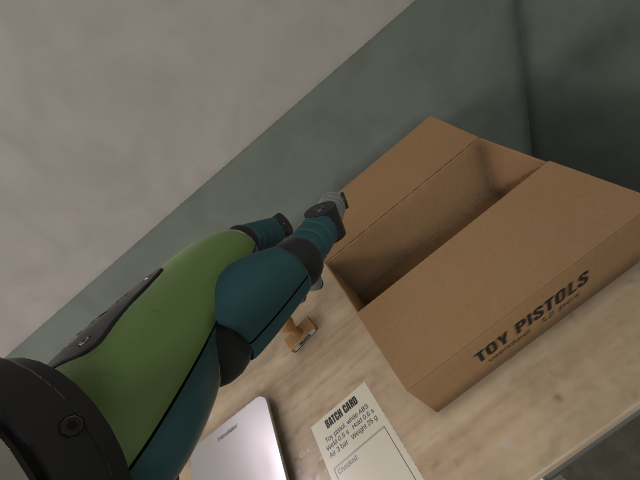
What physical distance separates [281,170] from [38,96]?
39.6 centimetres

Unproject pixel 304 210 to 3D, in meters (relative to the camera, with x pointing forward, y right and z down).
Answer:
(0.733, -0.037, -0.071)

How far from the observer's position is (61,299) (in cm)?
63.0

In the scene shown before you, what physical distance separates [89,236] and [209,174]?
254 millimetres

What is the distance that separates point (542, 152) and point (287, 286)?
41.59 inches

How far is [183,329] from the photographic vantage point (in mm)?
81

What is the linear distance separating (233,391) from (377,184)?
0.457 m

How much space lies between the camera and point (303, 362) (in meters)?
0.525

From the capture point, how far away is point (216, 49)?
50.3 centimetres

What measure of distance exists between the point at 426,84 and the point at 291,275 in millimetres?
710

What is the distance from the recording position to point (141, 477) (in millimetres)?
61

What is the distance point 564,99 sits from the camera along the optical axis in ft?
2.343

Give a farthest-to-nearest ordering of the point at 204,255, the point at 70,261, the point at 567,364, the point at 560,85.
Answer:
1. the point at 560,85
2. the point at 70,261
3. the point at 567,364
4. the point at 204,255

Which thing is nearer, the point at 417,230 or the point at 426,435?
the point at 426,435

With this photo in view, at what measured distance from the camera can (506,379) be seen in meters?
0.363

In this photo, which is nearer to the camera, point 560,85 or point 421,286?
point 421,286

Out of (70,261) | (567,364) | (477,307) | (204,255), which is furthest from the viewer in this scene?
(70,261)

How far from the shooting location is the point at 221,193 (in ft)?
2.081

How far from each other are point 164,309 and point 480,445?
1.310 ft

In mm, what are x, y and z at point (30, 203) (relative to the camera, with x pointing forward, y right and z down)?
(521, -492, -62)

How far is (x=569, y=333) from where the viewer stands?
0.356 metres

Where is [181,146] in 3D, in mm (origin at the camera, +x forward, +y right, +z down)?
(561, -253, -171)

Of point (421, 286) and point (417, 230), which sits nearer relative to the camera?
point (421, 286)
